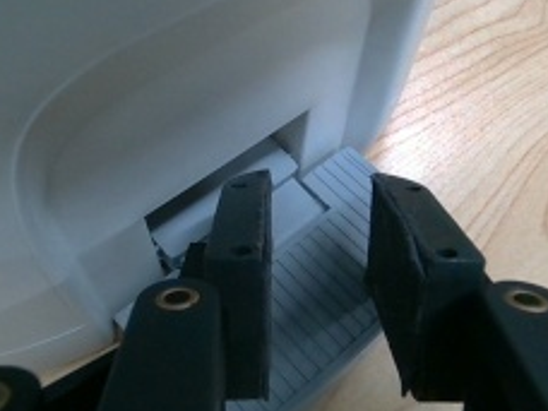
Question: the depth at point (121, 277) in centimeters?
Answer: 8.6 cm.

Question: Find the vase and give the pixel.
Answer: No vase visible.

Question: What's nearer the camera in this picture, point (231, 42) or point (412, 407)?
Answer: Point (231, 42).

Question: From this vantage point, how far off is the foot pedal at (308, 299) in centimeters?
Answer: 9.8 cm.

